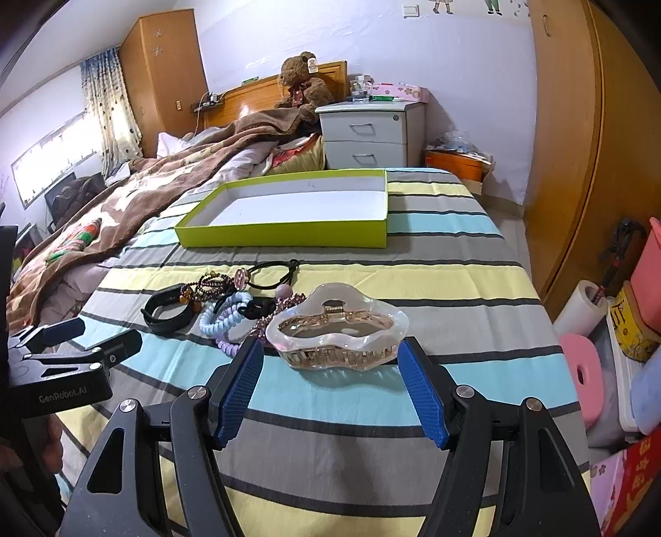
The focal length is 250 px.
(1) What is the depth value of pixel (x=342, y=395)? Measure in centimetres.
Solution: 15.2cm.
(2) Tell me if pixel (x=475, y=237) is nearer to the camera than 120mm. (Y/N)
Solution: N.
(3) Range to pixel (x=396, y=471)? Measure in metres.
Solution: 0.108m.
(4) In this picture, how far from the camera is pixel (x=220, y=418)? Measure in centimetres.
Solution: 6.5cm.
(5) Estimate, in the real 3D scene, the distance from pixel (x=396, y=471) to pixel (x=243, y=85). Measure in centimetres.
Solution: 215.9cm.
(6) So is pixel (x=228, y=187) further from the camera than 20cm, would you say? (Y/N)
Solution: Y.
